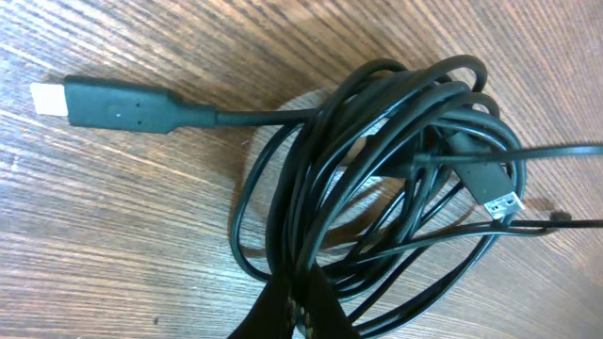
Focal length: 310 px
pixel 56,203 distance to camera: 0.086 metres
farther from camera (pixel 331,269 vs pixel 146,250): pixel 331,269
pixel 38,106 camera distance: 0.074 metres
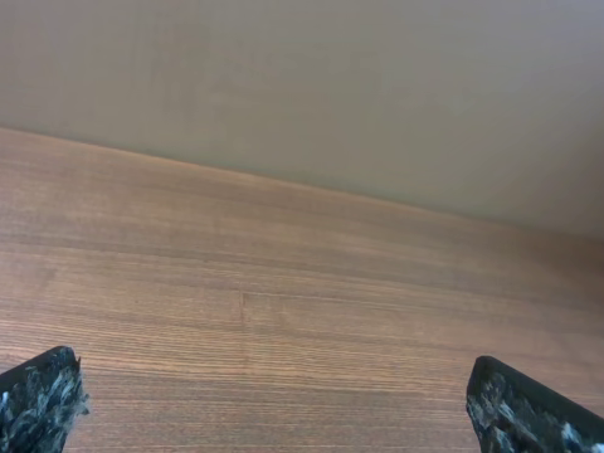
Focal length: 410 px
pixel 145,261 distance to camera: 0.380 metres
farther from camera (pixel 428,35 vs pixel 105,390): pixel 428,35
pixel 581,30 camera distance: 0.614 metres
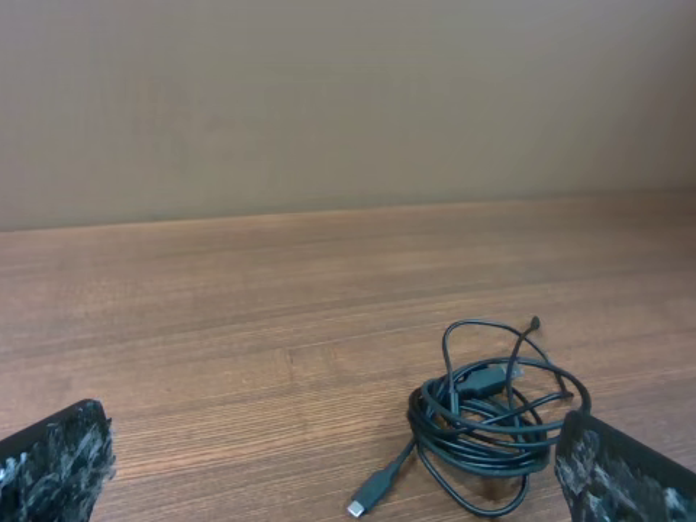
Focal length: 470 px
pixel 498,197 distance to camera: 0.733 metres
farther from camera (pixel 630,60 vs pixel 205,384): pixel 630,60
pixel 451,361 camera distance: 0.383 metres
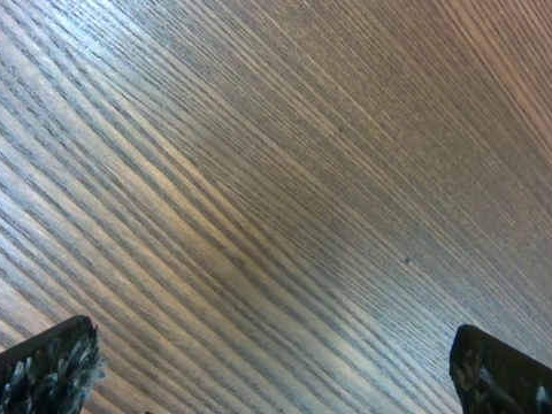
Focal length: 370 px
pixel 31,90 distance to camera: 0.129 metres
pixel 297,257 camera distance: 0.160 metres
